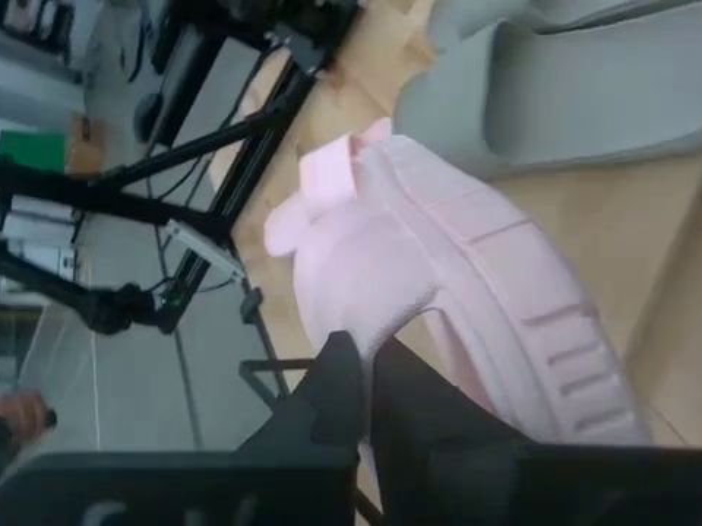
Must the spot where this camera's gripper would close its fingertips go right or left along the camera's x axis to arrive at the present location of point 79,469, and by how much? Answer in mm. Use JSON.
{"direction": "left", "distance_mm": 22}

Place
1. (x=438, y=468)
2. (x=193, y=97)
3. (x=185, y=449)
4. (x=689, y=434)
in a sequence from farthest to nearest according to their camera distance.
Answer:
(x=185, y=449) > (x=193, y=97) > (x=689, y=434) > (x=438, y=468)

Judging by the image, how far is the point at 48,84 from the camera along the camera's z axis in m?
5.450

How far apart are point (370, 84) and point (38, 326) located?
661.2cm

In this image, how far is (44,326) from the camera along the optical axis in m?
5.862

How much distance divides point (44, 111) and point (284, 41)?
6.107 meters

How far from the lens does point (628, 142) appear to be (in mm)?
287

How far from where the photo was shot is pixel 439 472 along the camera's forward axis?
61 millimetres

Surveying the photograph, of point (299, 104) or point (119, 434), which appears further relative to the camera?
point (119, 434)

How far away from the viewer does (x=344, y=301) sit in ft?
0.378

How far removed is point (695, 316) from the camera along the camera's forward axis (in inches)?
12.13

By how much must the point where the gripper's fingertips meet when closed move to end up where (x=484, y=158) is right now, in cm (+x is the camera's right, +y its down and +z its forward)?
(8.9, -9.1, 22.5)

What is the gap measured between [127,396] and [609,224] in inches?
158.76

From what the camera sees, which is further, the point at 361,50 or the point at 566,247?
the point at 361,50

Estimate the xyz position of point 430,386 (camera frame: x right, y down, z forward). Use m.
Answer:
(0.013, 0.020, 0.078)

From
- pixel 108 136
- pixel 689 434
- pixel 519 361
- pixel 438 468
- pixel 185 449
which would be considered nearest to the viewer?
pixel 438 468

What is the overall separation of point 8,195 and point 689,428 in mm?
763

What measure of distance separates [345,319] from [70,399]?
5.865 meters

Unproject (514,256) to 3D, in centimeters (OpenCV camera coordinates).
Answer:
(3.3, -0.1, 9.9)

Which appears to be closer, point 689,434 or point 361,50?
point 689,434

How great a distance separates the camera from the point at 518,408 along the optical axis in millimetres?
87

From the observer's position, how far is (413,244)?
0.110 m

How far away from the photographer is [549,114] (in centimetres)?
32.6

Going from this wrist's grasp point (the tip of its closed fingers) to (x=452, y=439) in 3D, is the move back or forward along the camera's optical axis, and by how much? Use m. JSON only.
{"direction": "back", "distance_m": 0.048}

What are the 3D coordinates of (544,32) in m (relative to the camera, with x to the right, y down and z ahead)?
(0.132, -0.158, 0.335)

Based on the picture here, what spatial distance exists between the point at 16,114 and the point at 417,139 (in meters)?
6.528

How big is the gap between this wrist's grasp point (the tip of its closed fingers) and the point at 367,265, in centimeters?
2.0
